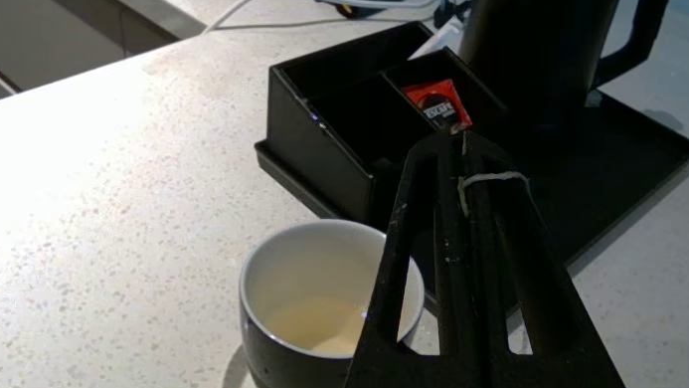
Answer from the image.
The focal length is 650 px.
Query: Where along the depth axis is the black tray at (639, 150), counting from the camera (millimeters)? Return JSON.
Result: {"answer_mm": 596}
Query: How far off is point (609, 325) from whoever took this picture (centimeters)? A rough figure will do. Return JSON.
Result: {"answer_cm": 44}
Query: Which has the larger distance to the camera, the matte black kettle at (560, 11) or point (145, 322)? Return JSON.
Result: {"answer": "matte black kettle at (560, 11)"}
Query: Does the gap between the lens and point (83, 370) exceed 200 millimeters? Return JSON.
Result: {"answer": true}
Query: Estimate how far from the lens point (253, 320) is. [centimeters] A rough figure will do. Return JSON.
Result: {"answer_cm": 30}
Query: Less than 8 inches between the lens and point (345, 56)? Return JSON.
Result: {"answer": false}
